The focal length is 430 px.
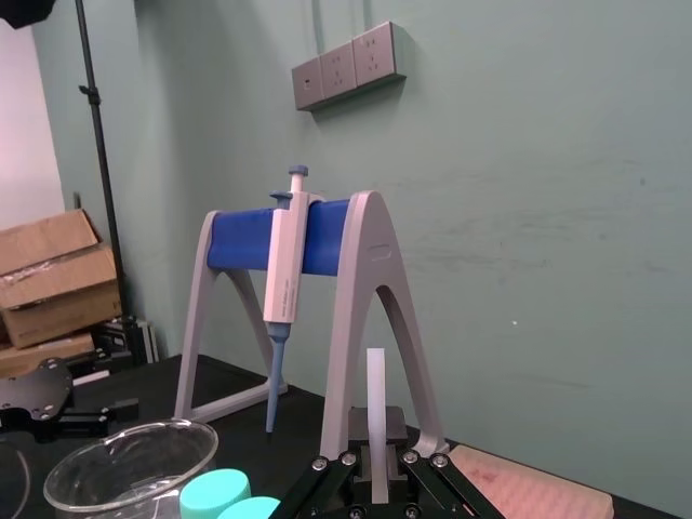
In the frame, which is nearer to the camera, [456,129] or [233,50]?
[456,129]

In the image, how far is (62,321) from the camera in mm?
1641

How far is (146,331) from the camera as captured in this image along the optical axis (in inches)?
64.83

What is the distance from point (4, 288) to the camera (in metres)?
1.50

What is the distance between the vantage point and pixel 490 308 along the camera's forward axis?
71.5cm

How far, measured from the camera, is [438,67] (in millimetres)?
710

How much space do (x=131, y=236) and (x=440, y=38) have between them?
1485mm

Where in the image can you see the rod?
(375, 401)

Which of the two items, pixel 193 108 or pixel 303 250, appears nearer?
pixel 303 250

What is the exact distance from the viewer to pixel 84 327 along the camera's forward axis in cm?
169.8

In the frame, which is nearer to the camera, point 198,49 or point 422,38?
point 422,38

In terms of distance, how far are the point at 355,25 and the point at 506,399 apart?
2.425 feet

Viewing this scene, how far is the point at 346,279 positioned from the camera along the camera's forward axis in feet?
1.14

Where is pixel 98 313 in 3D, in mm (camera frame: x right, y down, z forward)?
(-1023, 190, 1721)

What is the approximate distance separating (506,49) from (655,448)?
60.7 centimetres

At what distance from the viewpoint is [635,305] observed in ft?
1.87

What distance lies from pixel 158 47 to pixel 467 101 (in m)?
1.12

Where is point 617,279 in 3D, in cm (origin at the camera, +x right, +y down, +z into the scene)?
(36.7, 1.8, 58.0)
